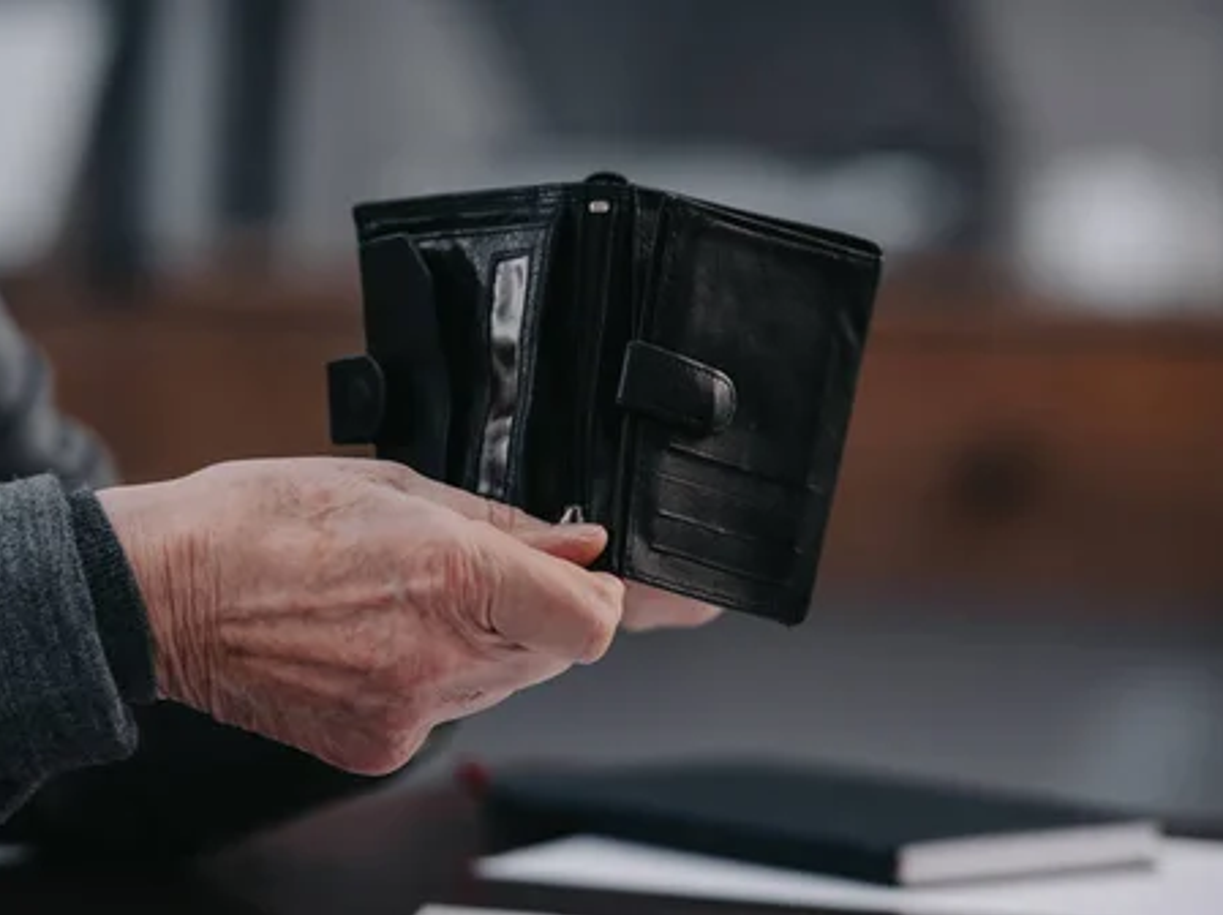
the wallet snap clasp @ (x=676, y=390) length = 3 cm
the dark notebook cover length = 24 cm
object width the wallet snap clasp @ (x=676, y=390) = 2 cm
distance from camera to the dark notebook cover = 119 cm
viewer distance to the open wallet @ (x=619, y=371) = 94 cm
